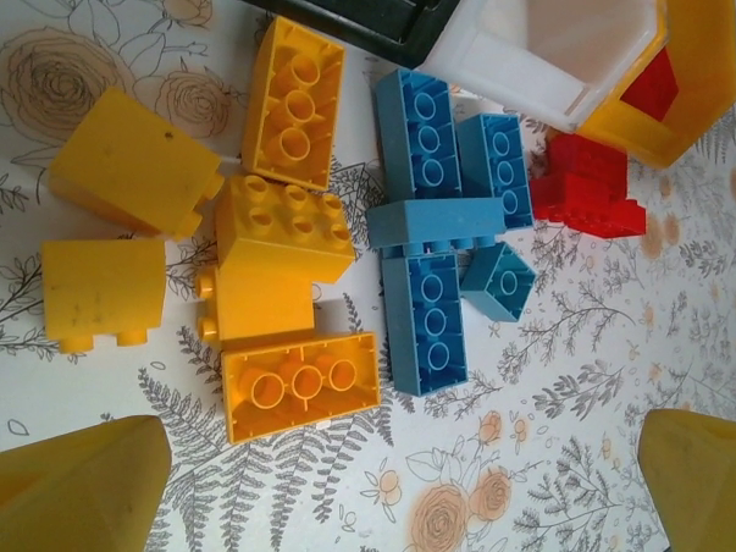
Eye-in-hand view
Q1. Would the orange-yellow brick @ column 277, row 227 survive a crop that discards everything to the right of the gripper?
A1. yes

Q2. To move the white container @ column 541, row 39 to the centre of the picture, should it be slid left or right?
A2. left

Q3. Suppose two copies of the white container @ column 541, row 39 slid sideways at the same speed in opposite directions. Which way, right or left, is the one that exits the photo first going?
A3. right

